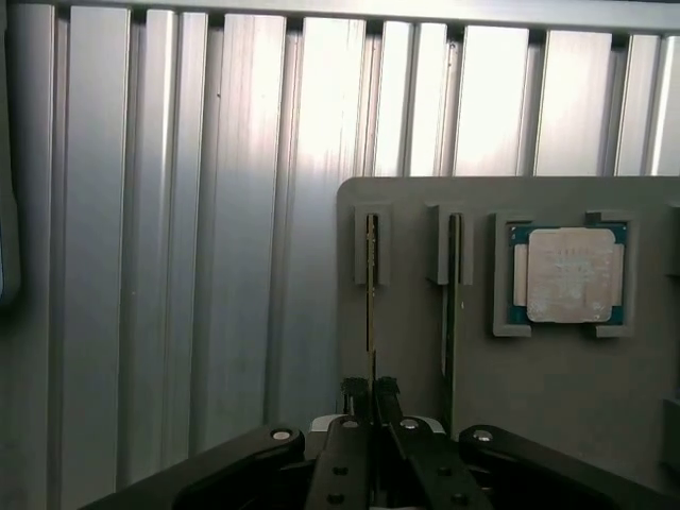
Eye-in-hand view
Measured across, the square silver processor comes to 4.2 centimetres.
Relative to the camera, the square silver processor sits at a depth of 18.9 centimetres.
